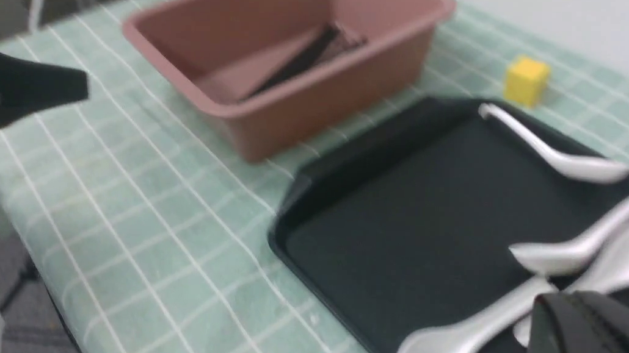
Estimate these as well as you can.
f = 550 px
**For this image, is the tray at (411, 217) less than 0.98 metres away from the camera? Answer yes or no.**
yes

**ok so the surface at (53, 339) and the surface at (383, 280), which one is further away from the camera in this shot
Tell me briefly.**
That's the surface at (53, 339).

**I want to know how far the surface at (446, 160) is from the camera. In metres, please. Tell me briefly.**
About 0.55 metres from the camera.

**Which has the larger depth value, the surface at (123, 300) or the surface at (620, 21)? Tell me briefly.**
The surface at (620, 21).

**Between the surface at (82, 186) and the surface at (287, 289), what's closest to the camera? Tell me briefly.**
The surface at (287, 289) is closest.

**Q: distance between the surface at (287, 289) and the tray at (411, 217)? In metres, please. Tell me briefly.**
~0.13 metres

